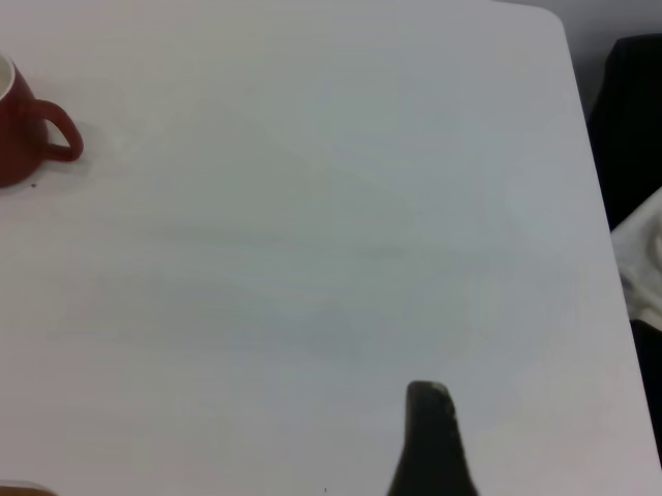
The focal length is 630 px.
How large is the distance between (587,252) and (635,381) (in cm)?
11.5

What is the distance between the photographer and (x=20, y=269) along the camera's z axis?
485 mm

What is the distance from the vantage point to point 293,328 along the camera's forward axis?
48.2cm

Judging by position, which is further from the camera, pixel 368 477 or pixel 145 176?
pixel 145 176

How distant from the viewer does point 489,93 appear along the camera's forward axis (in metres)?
0.63

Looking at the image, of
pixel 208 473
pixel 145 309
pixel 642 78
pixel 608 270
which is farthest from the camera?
pixel 642 78

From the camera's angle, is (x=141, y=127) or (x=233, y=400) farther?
(x=141, y=127)

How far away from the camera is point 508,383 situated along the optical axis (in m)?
0.48

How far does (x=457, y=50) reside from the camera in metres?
0.66

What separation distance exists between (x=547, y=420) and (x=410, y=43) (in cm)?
39.6

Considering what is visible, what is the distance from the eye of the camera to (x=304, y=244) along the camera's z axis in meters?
0.52

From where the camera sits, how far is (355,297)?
50.1cm

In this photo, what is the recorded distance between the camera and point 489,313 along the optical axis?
50.5 centimetres

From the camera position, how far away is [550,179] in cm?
58.1

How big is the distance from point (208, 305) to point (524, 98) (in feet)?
1.24

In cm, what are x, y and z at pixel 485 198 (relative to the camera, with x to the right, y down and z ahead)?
(14.3, -4.9, 56.2)

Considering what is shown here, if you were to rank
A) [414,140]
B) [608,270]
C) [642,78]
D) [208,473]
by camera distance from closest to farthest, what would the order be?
[208,473]
[608,270]
[414,140]
[642,78]

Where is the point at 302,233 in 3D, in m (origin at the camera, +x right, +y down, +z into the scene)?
(-0.019, -0.017, 0.526)

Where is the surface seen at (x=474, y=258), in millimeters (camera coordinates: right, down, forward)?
(125, 5, 529)

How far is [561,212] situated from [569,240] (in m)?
0.03

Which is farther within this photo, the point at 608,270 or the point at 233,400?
the point at 608,270

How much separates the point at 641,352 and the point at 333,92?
469mm

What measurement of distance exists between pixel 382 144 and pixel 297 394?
0.823ft
